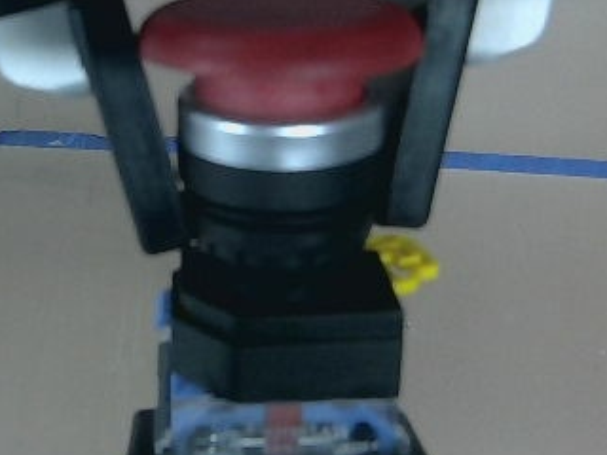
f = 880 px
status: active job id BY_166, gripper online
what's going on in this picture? a wrist camera looks at a black part with a silver ring and a mushroom-shaped red top between two dark fingers, with a strip of tape and a small bright object on the surface behind.
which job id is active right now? BY_166
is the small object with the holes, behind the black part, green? no, it's yellow
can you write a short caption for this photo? a gripper's dark fingers on either side of a button-like part above a plain surface.
please estimate depth for the surface at column 522, row 397
No need to be exact. Say it as you would aloud. Forty-seven centimetres.
From the camera's point of view, is the surface at column 446, row 65 more than 6 centimetres away? Yes.
